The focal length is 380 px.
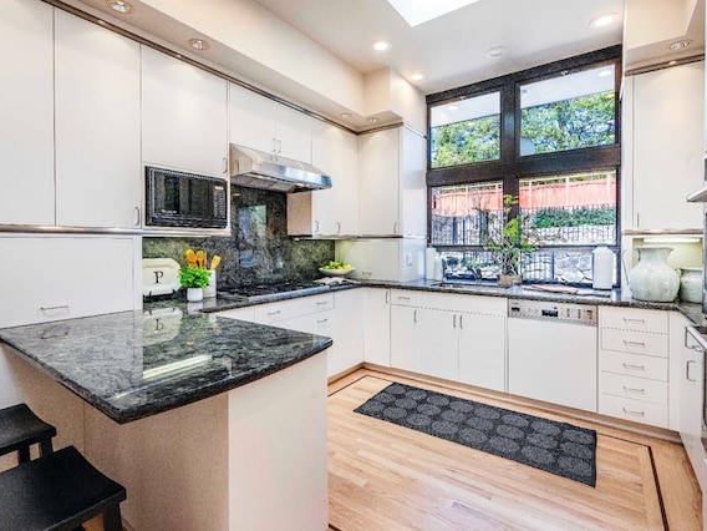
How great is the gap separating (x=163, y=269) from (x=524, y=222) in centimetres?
325

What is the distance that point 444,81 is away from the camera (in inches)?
153

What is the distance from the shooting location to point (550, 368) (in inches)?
114

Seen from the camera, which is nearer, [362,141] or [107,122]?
[107,122]

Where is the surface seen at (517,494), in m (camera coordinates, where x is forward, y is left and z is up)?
(1.95, -0.85, -1.18)

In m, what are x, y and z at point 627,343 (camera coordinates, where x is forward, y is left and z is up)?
(2.59, -1.88, -0.53)

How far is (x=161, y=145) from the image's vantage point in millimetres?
2363

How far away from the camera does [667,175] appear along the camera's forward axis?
264 centimetres

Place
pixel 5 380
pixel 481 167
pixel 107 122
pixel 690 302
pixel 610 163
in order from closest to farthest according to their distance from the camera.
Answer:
pixel 5 380, pixel 107 122, pixel 690 302, pixel 610 163, pixel 481 167

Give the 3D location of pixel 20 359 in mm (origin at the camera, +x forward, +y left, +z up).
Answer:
(1693, 1502, -423)

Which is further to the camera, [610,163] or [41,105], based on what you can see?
[610,163]

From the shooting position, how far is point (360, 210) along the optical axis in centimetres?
414

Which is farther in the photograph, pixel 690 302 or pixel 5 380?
pixel 690 302

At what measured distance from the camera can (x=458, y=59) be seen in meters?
3.41

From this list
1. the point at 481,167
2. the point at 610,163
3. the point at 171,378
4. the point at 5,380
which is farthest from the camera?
the point at 481,167

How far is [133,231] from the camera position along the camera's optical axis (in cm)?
222

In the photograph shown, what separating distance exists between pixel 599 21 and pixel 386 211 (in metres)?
2.26

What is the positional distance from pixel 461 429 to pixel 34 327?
2.58 metres

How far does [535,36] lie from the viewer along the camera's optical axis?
3.07 metres

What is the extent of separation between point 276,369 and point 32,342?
3.71 ft

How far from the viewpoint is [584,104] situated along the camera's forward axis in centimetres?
342

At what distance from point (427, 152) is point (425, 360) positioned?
230cm

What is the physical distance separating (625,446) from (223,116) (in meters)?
3.52
